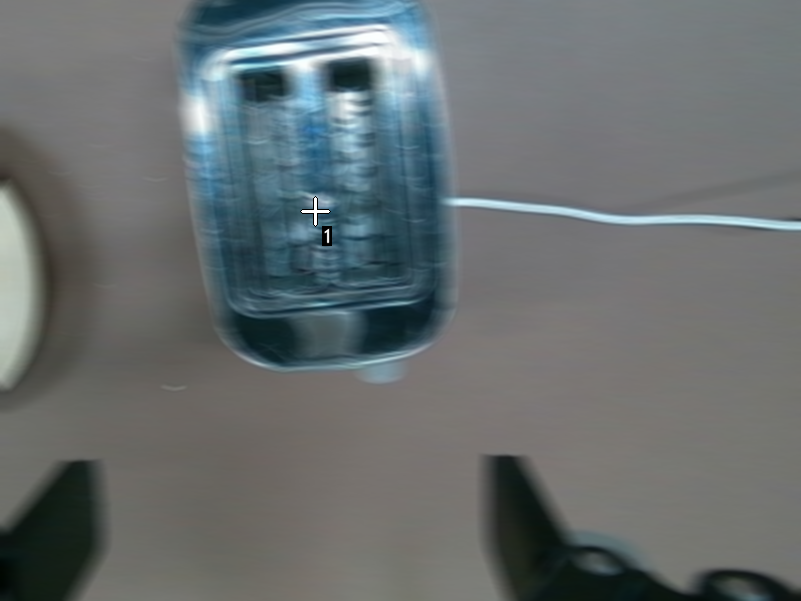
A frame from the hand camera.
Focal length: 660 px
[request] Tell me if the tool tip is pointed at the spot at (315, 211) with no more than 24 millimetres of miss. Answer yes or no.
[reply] No.
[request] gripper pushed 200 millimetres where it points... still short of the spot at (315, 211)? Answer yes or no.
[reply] Yes.
